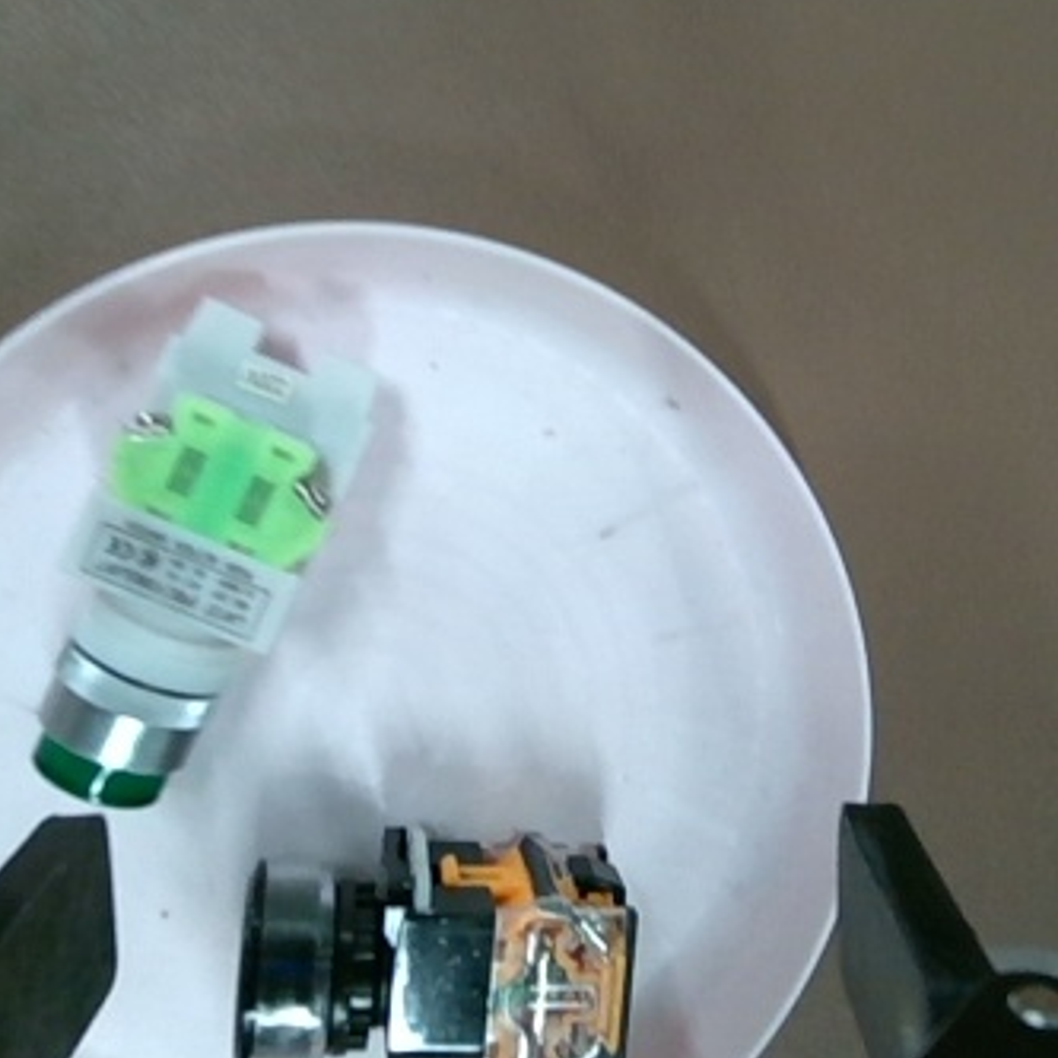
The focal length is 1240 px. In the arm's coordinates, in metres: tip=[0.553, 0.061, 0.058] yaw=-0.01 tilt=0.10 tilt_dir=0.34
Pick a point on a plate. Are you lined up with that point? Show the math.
Plate: at (573, 621)
Spot straight below the gripper: (471, 685)
Gap right in the image ≈ 0.019 m
Gap up in the image ≈ 0.011 m
Image right, in the arm's axes = (cos(yaw), sin(yaw)) = (cos(-0.01), sin(-0.01)) = (1.000, -0.010)
Image up, in the arm's axes = (-sin(yaw), cos(yaw)) = (0.010, 1.000)
Move = gap right * image right + gap up * image up = 0.019 * (1.000, -0.010) + 0.011 * (0.010, 1.000) = (0.019, 0.011) m
Goal = tip + move = (0.553, 0.061) + (0.019, 0.011) = (0.572, 0.072) m
Length of the move = sqrt(0.019^2 + 0.011^2) = 0.022 m
Lined up (within 0.02 m)? 0.022 >= 0.02, so no
